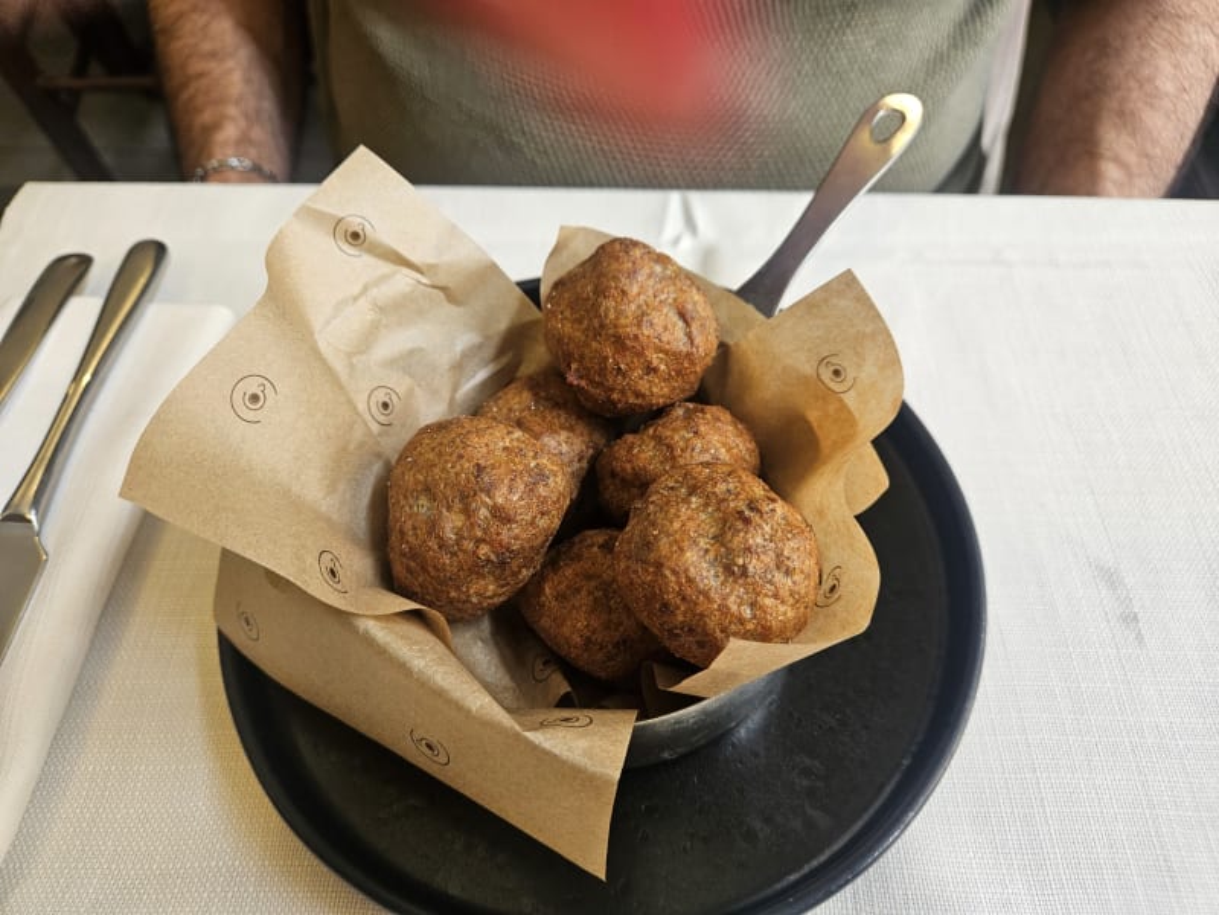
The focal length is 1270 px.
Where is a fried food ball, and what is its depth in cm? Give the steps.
Position in the image: (471, 513)
Opposite edges: (430, 606), (511, 426)
Size in the image = √((511 − 430)² + (606 − 426)²) = 197 px
True size ≈ 6.3 cm
Distance from the camera = focal length × true size ÷ size in the image = 1270 × 6.3 ÷ 197 = 40.6 cm
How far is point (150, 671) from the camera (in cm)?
45.7
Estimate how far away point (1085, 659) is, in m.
0.453
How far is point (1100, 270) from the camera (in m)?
0.565
